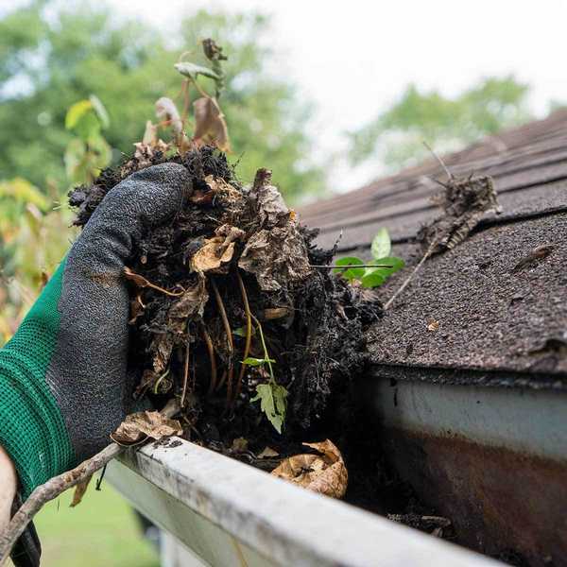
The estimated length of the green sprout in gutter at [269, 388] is 6.0 cm.
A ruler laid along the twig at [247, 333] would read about 6.3 cm.
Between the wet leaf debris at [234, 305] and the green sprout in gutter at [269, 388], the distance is 4.6 cm.
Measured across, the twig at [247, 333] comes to 0.3 cm.
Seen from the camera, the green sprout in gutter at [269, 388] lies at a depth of 43.6 cm.
